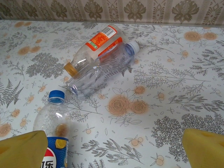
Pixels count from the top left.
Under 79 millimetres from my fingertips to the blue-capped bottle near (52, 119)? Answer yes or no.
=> No
